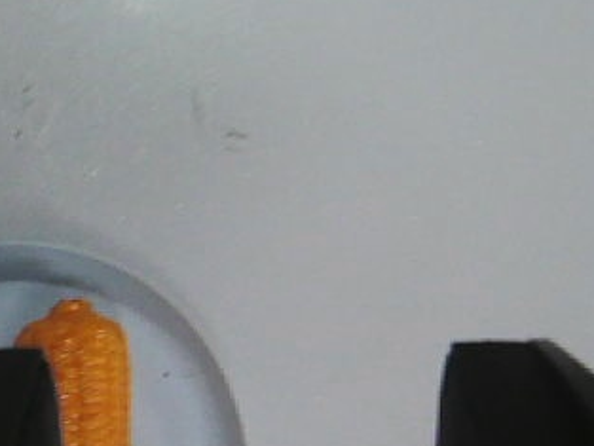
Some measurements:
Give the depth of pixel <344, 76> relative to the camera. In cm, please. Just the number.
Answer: 41.5
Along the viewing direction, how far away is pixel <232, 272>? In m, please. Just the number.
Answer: 0.388
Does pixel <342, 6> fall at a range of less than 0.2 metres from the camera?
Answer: no
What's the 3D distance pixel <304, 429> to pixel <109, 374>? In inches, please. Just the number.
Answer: 3.5
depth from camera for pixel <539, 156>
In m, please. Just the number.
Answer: 0.424
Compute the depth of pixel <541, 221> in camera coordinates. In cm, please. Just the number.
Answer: 41.8
